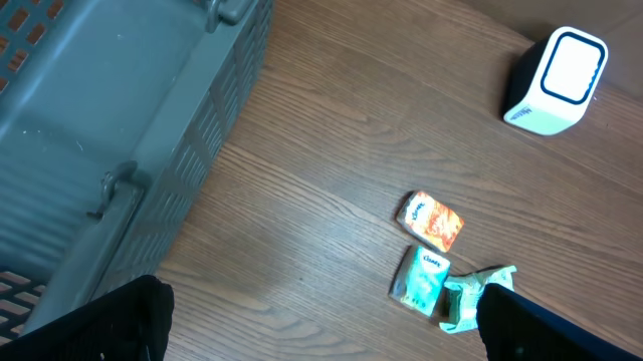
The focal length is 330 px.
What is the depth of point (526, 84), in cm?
45.1
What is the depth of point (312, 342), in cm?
40.4
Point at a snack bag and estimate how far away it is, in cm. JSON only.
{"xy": [427, 219], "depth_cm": 42.2}
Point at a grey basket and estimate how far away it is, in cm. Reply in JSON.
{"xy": [128, 71], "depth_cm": 39.3}
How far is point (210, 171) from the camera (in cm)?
41.4
